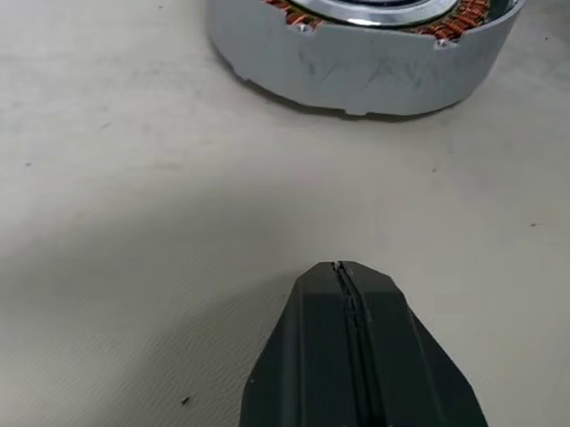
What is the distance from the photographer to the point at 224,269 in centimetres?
10.4

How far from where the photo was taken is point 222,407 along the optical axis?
8.6 cm

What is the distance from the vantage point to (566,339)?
10.0 centimetres

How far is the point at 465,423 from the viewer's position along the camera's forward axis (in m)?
0.059

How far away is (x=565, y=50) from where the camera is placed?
0.557 feet

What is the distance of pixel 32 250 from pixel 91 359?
29mm

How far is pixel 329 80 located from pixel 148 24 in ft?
0.226

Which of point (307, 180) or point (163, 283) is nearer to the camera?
point (163, 283)

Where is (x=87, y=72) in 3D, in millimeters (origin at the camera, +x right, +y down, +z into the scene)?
(-56, -40, 142)

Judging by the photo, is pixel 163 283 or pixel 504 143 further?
pixel 504 143

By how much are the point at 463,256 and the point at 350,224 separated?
0.027 metres

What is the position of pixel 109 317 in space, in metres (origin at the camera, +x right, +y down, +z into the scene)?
(-0.034, 0.020, 0.096)

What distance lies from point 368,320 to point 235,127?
78 mm

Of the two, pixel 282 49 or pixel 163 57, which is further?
pixel 163 57

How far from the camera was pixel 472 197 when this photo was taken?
4.83 inches

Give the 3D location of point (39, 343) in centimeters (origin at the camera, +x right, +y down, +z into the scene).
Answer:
(-4.6, 2.4, 9.2)

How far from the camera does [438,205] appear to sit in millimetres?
120

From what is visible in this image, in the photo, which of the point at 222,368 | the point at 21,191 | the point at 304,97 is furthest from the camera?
the point at 304,97

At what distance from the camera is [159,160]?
12.3 centimetres

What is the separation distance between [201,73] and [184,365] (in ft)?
0.290

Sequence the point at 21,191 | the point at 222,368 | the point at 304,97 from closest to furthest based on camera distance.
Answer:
the point at 222,368 → the point at 21,191 → the point at 304,97

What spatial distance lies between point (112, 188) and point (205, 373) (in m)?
0.051

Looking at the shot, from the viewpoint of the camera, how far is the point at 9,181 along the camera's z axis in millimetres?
116
